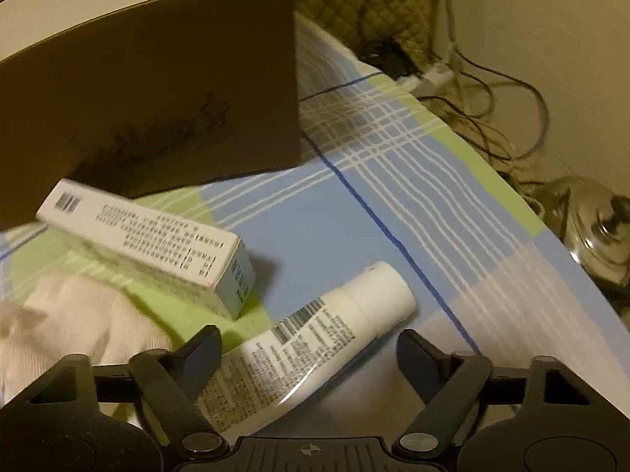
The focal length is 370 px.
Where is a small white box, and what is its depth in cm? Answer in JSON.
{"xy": [199, 262], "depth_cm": 14.8}
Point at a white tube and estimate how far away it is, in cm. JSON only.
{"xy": [262, 379], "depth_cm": 13.8}
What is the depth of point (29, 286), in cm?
18.7
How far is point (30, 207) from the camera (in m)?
0.19
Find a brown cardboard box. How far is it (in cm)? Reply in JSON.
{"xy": [138, 66], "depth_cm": 13.5}
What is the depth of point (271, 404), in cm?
13.3
